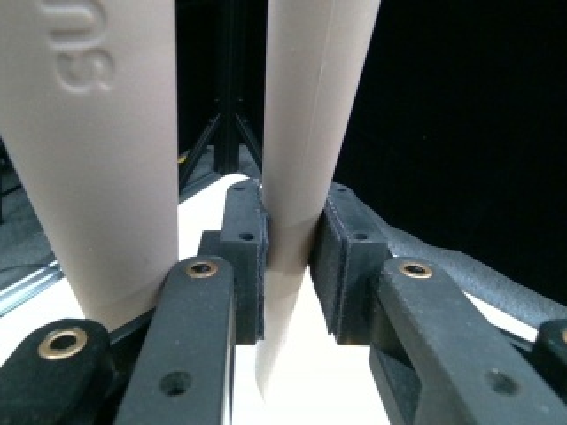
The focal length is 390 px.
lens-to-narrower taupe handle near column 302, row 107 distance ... 7.5 centimeters
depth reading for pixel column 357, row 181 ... 150.5 centimeters
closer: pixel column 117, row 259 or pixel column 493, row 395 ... Pixel column 493, row 395
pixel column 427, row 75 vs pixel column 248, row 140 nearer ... Pixel column 427, row 75
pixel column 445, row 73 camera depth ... 109.8 centimeters
